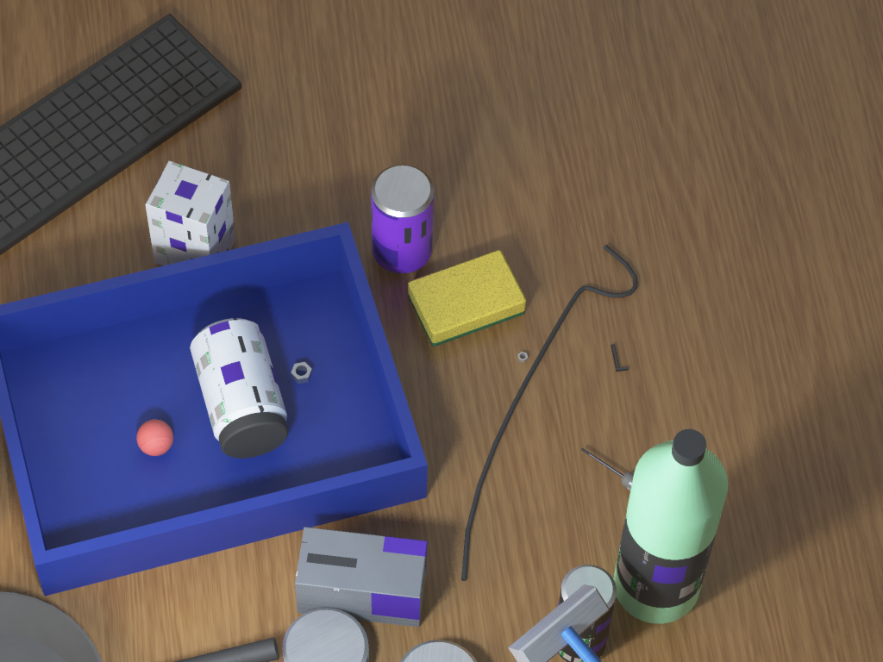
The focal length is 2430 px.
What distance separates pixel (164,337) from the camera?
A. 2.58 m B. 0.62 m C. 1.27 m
A. 2.58 m
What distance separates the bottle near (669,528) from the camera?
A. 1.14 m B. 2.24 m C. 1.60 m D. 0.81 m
B. 2.24 m
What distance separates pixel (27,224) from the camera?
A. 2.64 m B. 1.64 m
A. 2.64 m
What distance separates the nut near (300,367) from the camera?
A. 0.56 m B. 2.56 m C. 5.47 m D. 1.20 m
B. 2.56 m
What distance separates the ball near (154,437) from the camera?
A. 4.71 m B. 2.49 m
B. 2.49 m
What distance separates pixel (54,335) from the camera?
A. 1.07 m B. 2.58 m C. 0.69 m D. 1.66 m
B. 2.58 m
